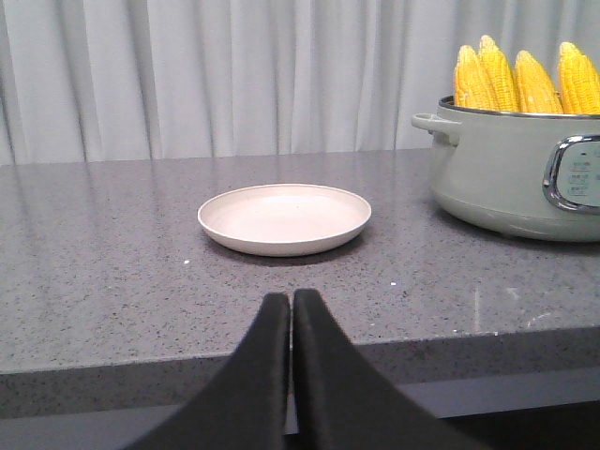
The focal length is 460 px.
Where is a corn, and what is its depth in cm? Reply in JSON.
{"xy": [538, 96], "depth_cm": 58.2}
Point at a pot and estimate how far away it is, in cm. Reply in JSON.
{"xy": [517, 173], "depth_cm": 45.8}
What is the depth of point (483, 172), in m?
0.482
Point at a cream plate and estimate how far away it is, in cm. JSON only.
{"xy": [269, 219], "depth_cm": 56.2}
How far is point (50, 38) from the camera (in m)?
0.843
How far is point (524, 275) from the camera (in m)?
0.431
